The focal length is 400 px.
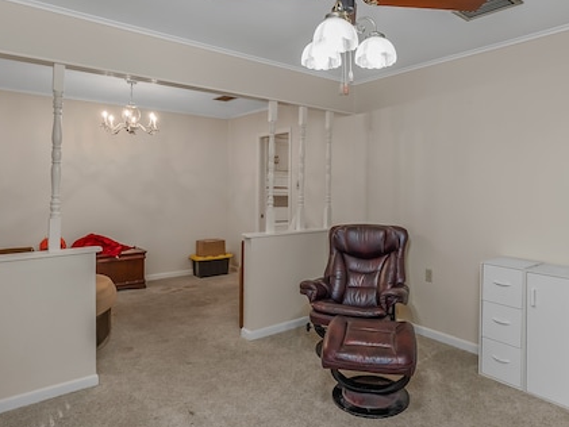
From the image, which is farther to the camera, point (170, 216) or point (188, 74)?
point (170, 216)

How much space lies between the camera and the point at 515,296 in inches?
104

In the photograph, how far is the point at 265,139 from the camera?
6017 millimetres

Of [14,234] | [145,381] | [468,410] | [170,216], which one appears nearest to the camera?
[468,410]

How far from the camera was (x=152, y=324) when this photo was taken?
4226 millimetres

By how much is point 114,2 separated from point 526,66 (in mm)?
2947

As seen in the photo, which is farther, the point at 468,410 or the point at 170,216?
the point at 170,216

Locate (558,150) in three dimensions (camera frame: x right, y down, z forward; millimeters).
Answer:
(1990, -455, 2689)

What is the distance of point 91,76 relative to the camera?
4.47 meters

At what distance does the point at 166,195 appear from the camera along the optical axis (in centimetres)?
638

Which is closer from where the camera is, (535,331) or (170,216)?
(535,331)

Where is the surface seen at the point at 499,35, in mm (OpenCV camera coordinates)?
(1633, -1352, 2831)

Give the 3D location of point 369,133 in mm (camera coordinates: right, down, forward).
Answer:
(924, -868, 4224)

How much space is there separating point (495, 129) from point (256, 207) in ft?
12.7

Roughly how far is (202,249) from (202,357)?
9.90 feet

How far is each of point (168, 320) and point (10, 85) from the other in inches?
133

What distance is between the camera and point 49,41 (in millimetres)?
2796

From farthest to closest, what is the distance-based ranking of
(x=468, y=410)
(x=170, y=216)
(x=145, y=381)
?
(x=170, y=216)
(x=145, y=381)
(x=468, y=410)

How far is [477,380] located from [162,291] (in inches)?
159

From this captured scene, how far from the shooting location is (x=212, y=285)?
19.0 feet

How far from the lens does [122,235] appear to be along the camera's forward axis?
6.07 m

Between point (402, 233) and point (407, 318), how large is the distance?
3.23 ft

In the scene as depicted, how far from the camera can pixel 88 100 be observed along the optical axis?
5.70 meters
